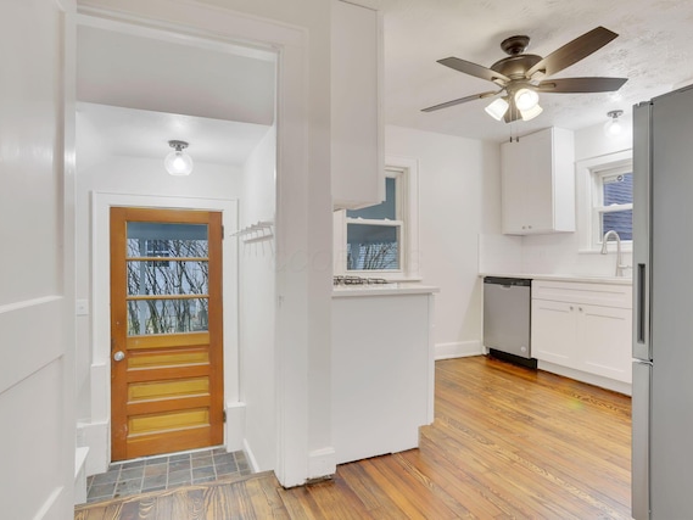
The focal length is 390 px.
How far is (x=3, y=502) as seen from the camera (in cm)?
81

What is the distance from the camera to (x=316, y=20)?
1922 mm

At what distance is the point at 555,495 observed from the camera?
1.84 meters

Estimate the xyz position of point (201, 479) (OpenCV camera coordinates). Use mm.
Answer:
(-1089, 1647, 2936)

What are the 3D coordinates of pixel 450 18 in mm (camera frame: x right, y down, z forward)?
(610, -1422, 2311)

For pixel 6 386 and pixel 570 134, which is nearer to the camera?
pixel 6 386

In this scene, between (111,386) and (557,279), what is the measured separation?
4026mm

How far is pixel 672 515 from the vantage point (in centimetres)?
144

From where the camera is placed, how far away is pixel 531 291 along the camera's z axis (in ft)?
13.2

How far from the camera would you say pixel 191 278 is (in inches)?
133

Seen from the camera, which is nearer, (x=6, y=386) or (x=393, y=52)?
(x=6, y=386)

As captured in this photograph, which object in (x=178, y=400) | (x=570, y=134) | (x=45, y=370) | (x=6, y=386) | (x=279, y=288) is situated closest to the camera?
(x=6, y=386)

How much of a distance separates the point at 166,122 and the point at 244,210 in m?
1.08

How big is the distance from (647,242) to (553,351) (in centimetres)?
262

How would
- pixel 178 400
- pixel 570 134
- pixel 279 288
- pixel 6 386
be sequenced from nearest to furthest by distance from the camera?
pixel 6 386 < pixel 279 288 < pixel 178 400 < pixel 570 134

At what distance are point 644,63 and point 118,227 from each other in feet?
13.7

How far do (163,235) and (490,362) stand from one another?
11.7 ft

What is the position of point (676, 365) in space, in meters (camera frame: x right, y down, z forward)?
(1.19, 0.38, 1.42)

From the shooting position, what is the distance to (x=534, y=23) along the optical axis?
2.36 metres

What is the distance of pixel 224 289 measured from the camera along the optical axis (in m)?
3.44

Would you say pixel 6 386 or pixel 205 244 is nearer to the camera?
pixel 6 386

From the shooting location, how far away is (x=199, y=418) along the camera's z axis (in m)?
3.39

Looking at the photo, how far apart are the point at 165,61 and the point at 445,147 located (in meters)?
3.18
